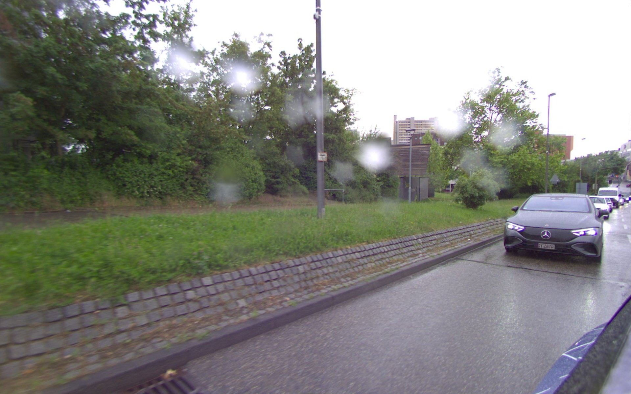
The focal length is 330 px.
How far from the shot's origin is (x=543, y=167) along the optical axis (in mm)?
34636

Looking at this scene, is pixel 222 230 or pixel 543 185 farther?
pixel 543 185

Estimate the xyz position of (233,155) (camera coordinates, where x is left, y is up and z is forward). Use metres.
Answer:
(3.42, 1.60, 14.38)

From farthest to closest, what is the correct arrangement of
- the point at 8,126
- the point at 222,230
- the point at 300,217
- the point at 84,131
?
the point at 84,131, the point at 8,126, the point at 300,217, the point at 222,230

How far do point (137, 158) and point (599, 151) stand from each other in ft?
273

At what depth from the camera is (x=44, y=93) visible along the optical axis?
7.89 meters

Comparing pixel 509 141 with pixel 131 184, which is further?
pixel 509 141

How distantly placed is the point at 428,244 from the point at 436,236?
76 cm

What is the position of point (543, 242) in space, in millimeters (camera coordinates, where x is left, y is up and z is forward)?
(-5250, -1078, 7370)

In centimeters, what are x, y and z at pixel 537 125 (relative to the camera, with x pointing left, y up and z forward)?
(-2425, 699, 3495)

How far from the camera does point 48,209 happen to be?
8.29 meters

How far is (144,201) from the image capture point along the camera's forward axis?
10.6 m

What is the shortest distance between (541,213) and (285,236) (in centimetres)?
623

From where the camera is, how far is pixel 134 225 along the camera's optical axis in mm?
4859

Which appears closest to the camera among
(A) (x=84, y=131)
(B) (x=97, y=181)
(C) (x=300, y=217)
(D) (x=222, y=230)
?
(D) (x=222, y=230)

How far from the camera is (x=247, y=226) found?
224 inches

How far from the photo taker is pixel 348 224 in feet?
22.7

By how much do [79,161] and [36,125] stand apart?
4.53 feet

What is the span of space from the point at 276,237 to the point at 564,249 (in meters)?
6.43

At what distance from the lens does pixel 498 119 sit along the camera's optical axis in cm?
3811

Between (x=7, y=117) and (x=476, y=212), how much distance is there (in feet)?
47.9

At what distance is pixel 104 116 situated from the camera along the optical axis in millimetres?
10292

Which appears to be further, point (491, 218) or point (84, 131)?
point (491, 218)
